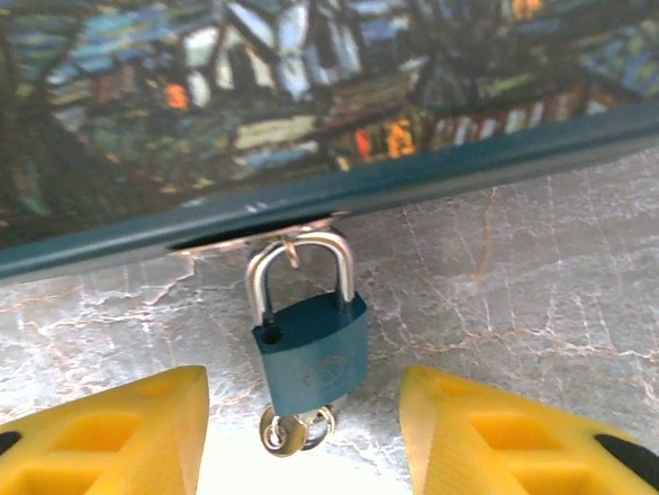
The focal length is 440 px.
In this wrist-cam shot, should you move up or down to point straight at the shackle? Up
What depth would a depth sensor at the camera report for the padlock? Measure in cm. A rough figure will do. Say it as you would aloud. Nine centimetres
